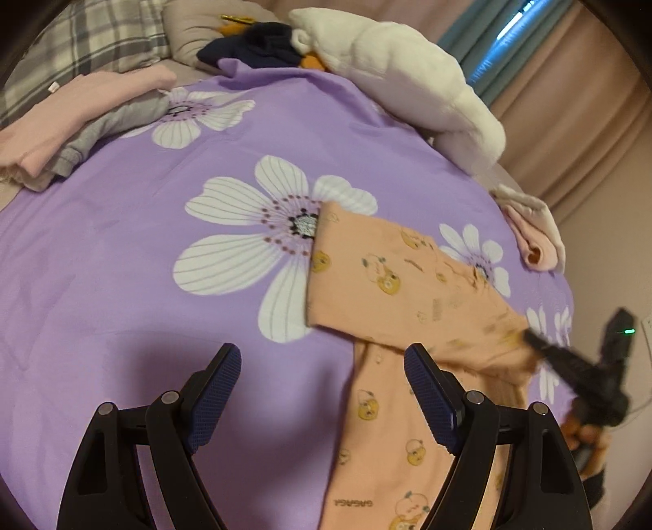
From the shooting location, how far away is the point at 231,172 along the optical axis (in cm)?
24.8

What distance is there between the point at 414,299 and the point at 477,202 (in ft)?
1.283

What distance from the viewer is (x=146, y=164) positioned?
0.648ft

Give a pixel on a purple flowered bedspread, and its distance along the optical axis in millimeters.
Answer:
(122,253), 148 millimeters

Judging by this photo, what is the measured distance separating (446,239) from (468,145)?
21.1 centimetres

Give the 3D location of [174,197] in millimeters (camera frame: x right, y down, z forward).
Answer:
(-141, -77, 197)

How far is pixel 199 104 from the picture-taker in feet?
0.963

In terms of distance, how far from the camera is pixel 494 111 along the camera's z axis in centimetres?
78.5

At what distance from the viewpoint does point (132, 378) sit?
0.114m

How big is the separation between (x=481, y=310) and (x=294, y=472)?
32.4 cm

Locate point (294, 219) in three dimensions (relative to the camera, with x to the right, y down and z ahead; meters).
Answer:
(-0.031, -0.063, 0.254)

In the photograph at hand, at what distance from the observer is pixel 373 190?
35.8 centimetres

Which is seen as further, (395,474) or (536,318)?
(536,318)

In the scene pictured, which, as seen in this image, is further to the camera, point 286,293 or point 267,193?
point 267,193

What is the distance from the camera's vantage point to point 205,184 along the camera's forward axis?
0.729 ft

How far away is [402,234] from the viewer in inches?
12.41

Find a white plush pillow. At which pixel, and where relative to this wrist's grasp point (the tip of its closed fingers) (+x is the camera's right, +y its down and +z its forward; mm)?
(399, 77), offset (134, -394, 194)

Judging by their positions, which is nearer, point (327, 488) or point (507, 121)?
point (327, 488)

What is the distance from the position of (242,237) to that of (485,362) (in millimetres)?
293
